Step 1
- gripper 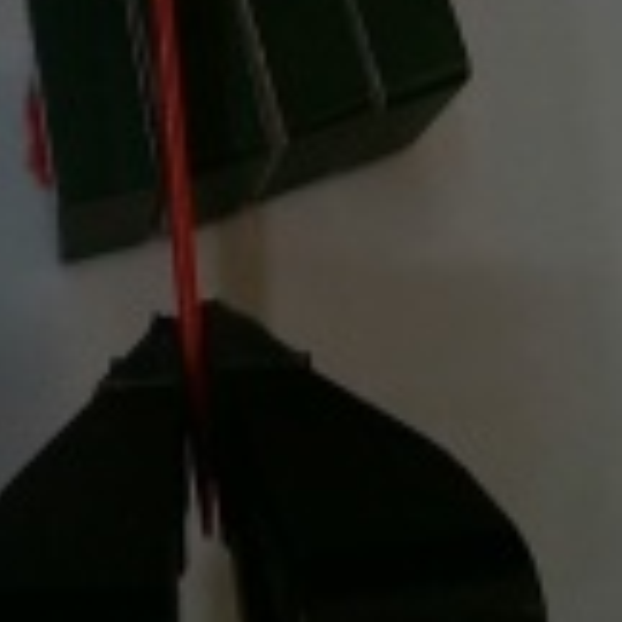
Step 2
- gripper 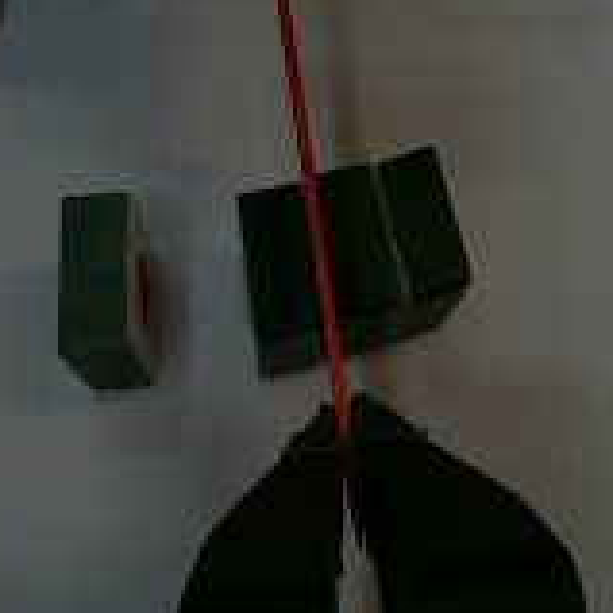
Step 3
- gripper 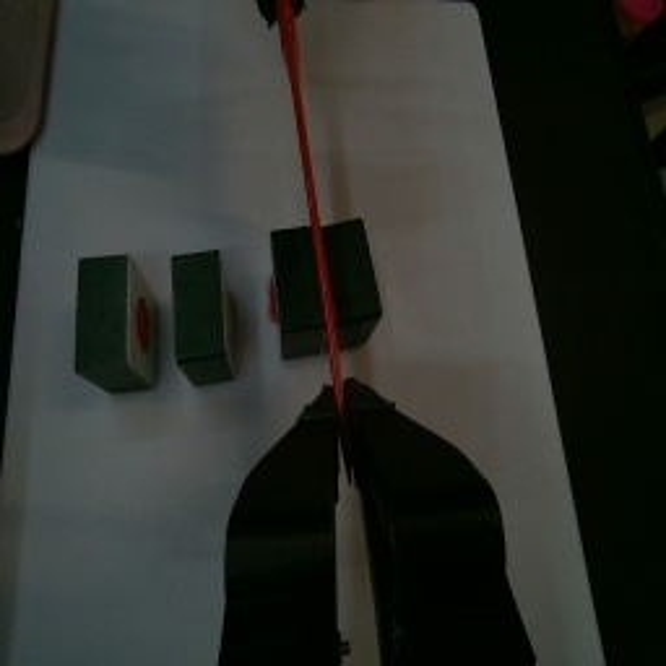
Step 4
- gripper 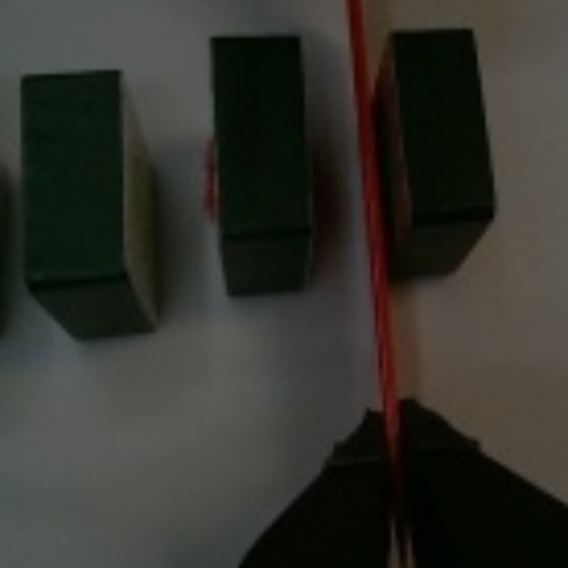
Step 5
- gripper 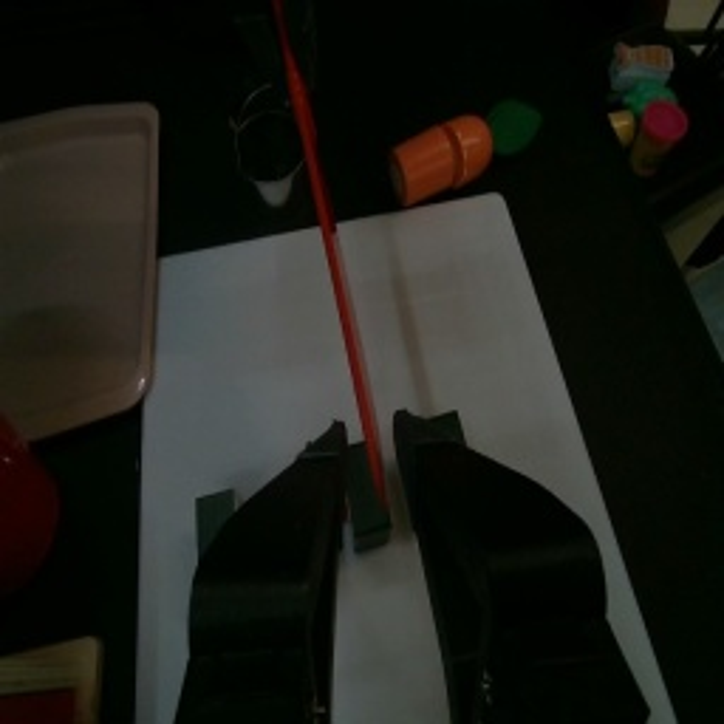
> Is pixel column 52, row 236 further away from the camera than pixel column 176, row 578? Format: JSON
{"value": true}
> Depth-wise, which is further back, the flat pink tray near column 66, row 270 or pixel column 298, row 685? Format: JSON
{"value": "flat pink tray near column 66, row 270"}
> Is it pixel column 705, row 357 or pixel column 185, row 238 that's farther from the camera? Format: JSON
{"value": "pixel column 185, row 238"}
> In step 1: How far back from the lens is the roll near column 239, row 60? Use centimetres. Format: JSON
{"value_cm": 17.3}
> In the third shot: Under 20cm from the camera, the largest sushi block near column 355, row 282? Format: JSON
{"value": true}
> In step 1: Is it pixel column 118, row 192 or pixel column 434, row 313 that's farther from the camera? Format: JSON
{"value": "pixel column 434, row 313"}
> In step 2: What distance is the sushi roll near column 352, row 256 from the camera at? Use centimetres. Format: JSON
{"value_cm": 17.1}
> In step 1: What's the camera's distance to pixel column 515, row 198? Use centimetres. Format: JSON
{"value_cm": 21.8}
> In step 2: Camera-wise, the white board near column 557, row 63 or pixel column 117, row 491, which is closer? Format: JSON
{"value": "pixel column 117, row 491"}
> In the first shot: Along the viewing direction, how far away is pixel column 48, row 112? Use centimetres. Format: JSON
{"value_cm": 16.5}
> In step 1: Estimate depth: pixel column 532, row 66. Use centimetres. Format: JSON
{"value_cm": 22.4}
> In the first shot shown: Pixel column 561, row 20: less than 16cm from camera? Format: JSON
{"value": false}
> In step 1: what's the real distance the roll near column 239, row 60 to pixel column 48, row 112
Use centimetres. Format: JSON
{"value_cm": 3.8}
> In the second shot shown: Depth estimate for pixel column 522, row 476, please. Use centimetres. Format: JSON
{"value_cm": 19.2}
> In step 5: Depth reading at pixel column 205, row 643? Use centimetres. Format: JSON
{"value_cm": 7.0}
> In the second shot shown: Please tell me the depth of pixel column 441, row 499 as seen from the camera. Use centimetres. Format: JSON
{"value_cm": 8.9}
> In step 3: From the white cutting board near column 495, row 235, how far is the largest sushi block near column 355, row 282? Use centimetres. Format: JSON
{"value_cm": 9.7}
